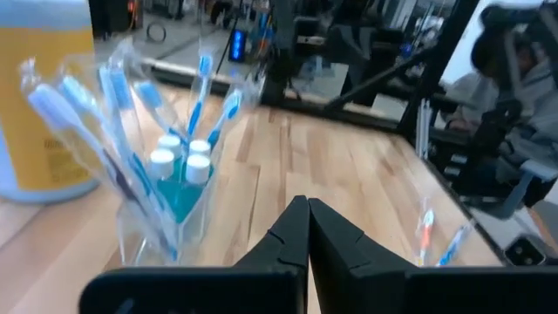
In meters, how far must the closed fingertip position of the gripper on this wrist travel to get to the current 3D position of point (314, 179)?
0.372

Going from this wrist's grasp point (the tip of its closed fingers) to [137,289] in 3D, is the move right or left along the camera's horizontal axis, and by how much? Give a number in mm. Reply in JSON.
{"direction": "left", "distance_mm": 28}

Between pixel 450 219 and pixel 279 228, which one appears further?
pixel 450 219

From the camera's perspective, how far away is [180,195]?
27.4cm

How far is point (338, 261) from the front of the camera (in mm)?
65

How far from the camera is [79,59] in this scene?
0.268 meters

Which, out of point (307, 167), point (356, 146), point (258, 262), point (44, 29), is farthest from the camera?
point (356, 146)

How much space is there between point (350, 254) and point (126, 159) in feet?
0.710

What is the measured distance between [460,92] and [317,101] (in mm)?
723

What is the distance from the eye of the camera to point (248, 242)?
1.088 ft

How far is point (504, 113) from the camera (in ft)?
2.342

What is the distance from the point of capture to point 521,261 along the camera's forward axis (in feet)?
1.222

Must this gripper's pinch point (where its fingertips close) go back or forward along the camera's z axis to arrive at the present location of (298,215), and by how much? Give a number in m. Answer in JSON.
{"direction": "back", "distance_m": 0.023}

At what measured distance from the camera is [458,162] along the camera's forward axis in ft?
2.571

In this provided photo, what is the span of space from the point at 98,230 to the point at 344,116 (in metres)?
0.592

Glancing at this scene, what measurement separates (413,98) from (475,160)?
27.6 cm

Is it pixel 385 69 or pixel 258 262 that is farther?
pixel 385 69

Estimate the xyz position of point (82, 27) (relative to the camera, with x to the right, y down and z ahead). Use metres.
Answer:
(-0.186, -0.123, 0.261)

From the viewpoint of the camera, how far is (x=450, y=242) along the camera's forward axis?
0.411 m

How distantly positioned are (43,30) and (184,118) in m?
0.327

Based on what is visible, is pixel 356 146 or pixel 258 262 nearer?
pixel 258 262

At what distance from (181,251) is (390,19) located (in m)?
0.463

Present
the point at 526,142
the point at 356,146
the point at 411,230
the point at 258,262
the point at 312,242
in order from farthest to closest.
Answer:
the point at 526,142, the point at 356,146, the point at 411,230, the point at 312,242, the point at 258,262

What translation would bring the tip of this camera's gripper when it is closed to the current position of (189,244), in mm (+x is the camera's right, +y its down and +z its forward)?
(-111, 74, 199)

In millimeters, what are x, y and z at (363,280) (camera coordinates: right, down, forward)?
(15, 23, 52)

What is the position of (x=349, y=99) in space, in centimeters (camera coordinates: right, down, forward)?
(17.5, -15.4, 72.9)

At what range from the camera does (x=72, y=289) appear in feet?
0.795
